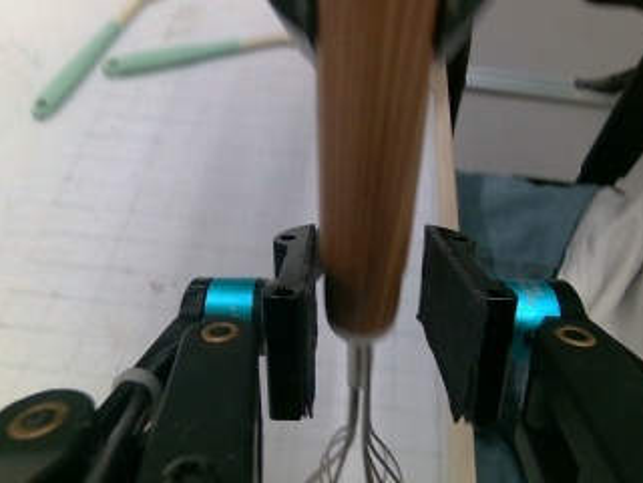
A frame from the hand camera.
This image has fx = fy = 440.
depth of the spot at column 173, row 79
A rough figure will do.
Roughly 33 centimeters
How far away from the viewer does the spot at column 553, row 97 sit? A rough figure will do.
Roughly 126 centimeters
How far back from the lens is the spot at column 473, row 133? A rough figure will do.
Roughly 119 centimeters
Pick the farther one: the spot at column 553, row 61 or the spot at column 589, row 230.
The spot at column 553, row 61
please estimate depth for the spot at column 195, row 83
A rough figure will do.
Roughly 33 centimeters
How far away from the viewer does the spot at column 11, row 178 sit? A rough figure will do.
Roughly 28 centimeters
